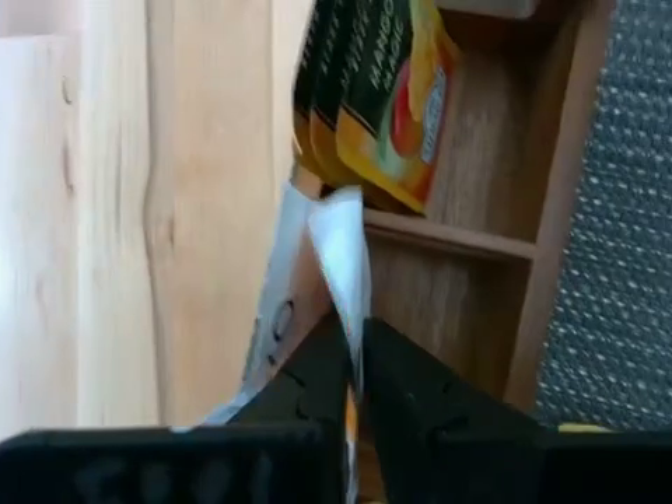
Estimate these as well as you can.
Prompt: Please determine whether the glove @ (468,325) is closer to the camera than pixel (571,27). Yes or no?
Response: No glove in view.

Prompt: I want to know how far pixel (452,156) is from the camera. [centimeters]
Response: 17.8 centimetres.

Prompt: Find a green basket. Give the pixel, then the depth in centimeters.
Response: Not in view.

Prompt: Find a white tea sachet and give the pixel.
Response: (328,266)

